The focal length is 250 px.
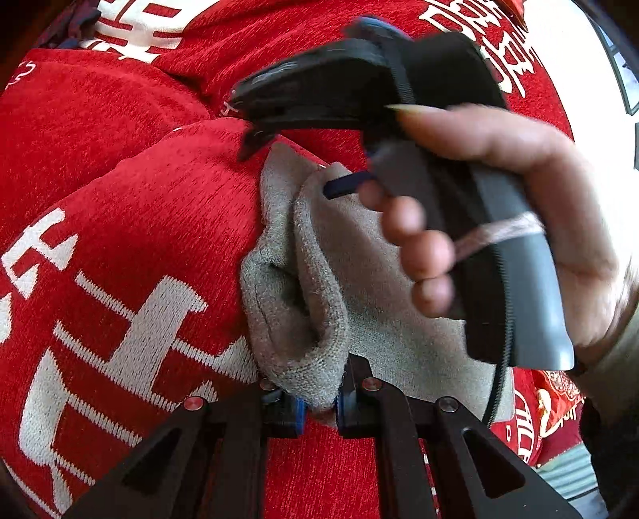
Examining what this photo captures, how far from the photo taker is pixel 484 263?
6.5 cm

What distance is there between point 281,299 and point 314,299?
0.017m

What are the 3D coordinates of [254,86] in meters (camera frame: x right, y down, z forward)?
(-0.033, -0.092, 0.093)

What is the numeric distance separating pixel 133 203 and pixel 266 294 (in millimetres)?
100

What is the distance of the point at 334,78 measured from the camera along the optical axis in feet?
0.260

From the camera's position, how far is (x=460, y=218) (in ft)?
0.235

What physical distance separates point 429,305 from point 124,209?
15.9cm

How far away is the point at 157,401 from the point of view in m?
0.067

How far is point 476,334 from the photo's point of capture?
6.8 centimetres

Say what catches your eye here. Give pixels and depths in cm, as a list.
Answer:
- grey cloth [316,319]: 10.2 cm
- red sofa [131,200]: 11.1 cm

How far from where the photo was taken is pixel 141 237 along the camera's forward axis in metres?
0.101

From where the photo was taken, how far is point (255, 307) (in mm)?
109

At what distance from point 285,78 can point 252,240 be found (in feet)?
0.309

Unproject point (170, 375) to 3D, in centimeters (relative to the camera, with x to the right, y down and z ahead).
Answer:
(-5.8, 4.0, 7.6)

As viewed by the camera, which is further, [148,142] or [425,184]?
[148,142]

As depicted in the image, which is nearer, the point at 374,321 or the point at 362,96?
the point at 362,96

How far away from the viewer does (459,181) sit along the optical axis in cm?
7.1
